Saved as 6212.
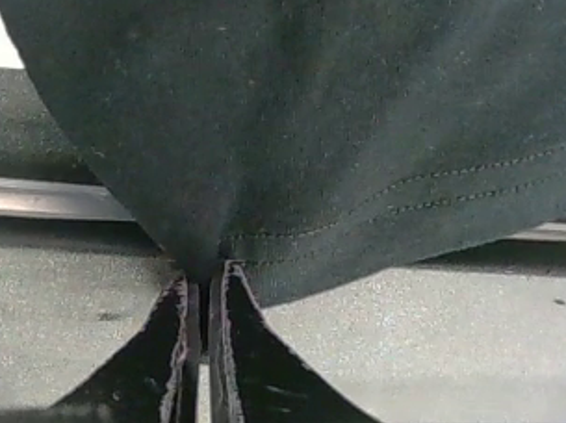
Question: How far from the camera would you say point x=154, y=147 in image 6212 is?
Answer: 12.8 centimetres

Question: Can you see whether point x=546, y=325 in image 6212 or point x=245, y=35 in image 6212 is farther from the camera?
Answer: point x=546, y=325 in image 6212

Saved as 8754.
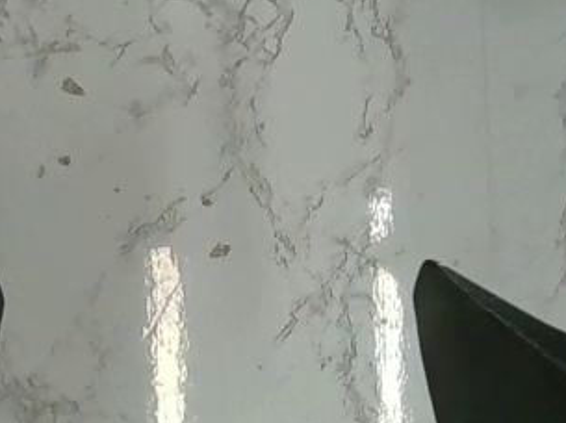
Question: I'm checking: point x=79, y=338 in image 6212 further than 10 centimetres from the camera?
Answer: yes

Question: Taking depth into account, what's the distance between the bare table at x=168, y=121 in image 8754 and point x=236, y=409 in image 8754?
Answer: 14.4 centimetres

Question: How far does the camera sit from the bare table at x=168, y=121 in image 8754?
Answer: 34.2 centimetres

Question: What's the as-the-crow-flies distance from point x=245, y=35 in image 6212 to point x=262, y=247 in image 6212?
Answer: 4.4 centimetres

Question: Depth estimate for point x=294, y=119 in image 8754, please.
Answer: 37.2 centimetres

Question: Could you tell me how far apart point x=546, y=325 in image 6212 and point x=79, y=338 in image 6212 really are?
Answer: 11.5 centimetres

